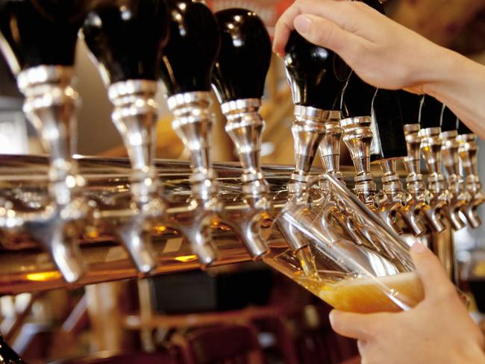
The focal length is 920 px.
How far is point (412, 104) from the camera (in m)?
1.105
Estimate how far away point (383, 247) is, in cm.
86.3
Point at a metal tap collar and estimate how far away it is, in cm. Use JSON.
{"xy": [44, 76], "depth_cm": 64.6}
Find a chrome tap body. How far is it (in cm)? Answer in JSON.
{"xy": [63, 167], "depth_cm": 64.3}
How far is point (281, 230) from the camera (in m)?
0.824
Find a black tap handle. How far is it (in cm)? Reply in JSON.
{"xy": [241, 56], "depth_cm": 78.7}
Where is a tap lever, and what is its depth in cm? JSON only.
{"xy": [243, 110], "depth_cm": 77.9}
